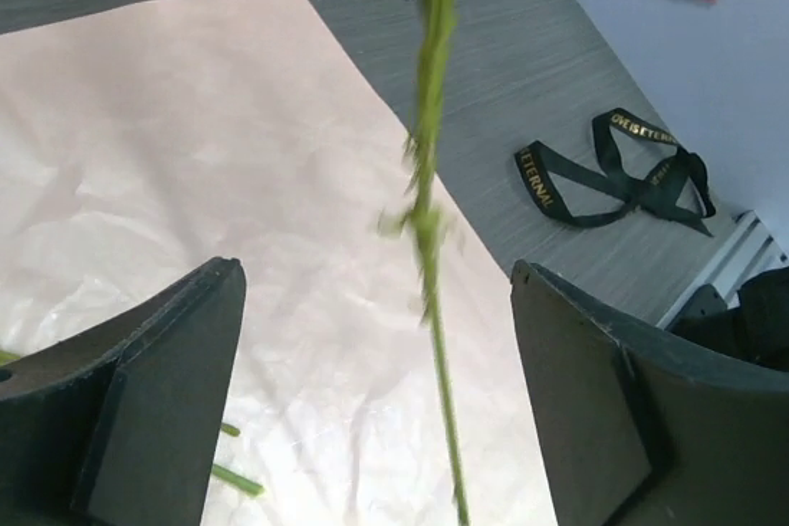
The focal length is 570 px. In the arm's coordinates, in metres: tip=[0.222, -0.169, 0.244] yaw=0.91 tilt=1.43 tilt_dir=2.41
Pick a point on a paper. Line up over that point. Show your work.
Paper: pixel (115, 148)
Going straight down, the gripper lands at: (194, 411)
Offset right in the picture ≈ -0.077 m
Offset up in the picture ≈ 0.156 m
Picture right, in the arm's axes = (cos(yaw), sin(yaw)) = (cos(0.91), sin(0.91)) = (0.614, 0.790)
Picture up, in the arm's axes = (-sin(yaw), cos(yaw)) = (-0.790, 0.614)
Move = offset right · picture right + offset up · picture up = -0.077 · (0.614, 0.790) + 0.156 · (-0.790, 0.614) = (-0.171, 0.035) m
Goal = tip + move = (0.222, -0.169) + (-0.171, 0.035) = (0.051, -0.134) m
Length of the move = √((-0.171)² + 0.035²) = 0.175 m
Lined up before moving (within 0.02 m)? 0.175 ≥ 0.02, so no
